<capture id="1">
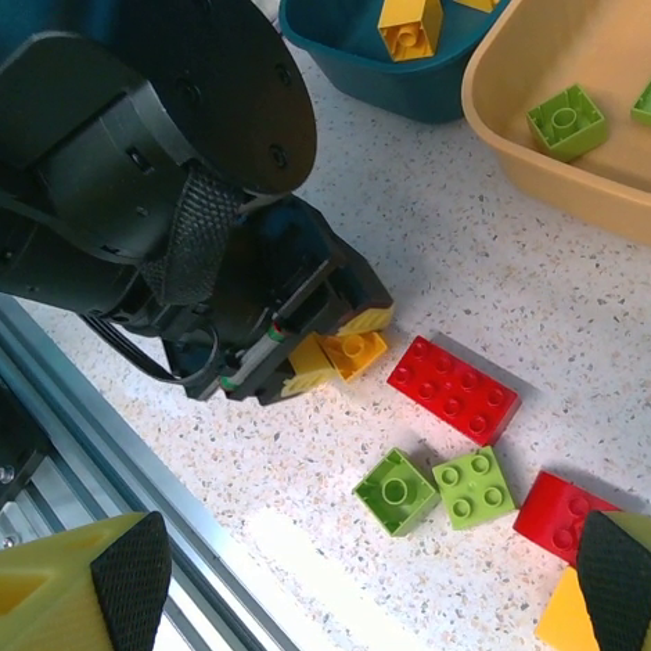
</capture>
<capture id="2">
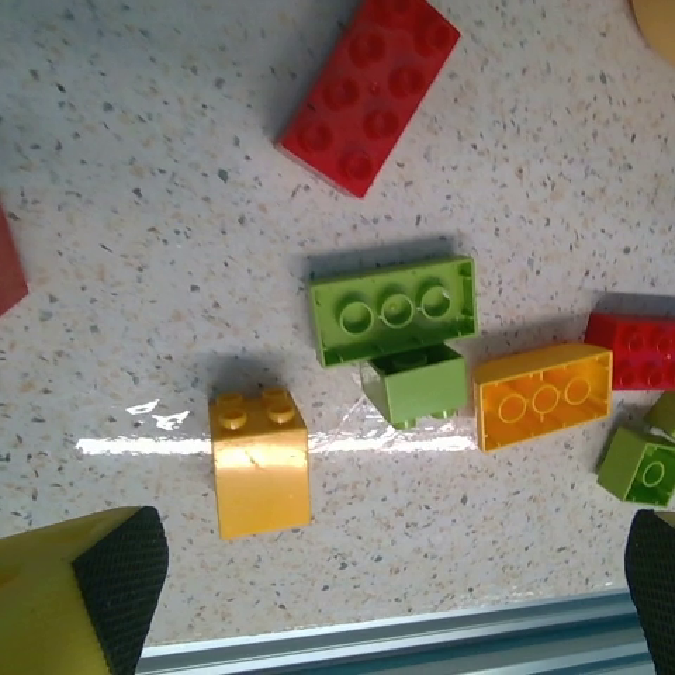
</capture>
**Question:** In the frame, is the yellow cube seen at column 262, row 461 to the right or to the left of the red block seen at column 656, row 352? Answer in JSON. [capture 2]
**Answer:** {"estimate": "left"}

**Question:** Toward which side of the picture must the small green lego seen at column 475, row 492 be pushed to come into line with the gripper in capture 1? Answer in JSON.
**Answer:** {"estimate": "left"}

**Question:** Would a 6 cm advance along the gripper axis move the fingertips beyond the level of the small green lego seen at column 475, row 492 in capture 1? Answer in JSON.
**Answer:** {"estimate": false}

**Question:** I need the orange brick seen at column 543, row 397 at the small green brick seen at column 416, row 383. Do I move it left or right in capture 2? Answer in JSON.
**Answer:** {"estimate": "left"}

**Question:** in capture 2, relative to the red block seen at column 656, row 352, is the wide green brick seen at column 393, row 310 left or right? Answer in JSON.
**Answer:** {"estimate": "left"}

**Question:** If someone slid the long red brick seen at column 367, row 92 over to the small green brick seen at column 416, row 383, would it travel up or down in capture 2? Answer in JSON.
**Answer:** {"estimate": "down"}

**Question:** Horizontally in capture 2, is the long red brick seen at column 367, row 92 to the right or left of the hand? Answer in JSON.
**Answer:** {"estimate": "left"}

